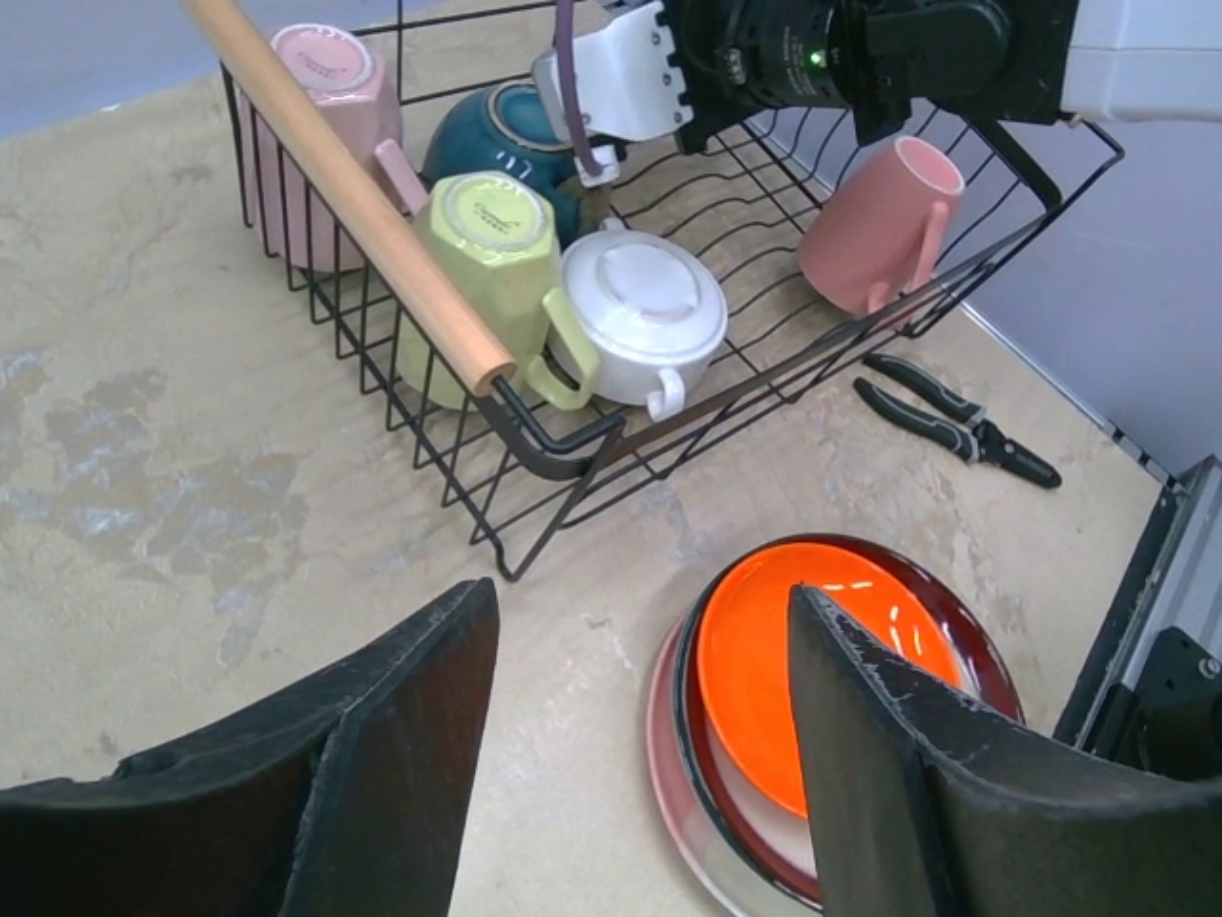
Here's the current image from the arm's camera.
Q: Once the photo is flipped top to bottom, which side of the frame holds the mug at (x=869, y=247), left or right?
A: Right
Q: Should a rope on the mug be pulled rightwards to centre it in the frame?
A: No
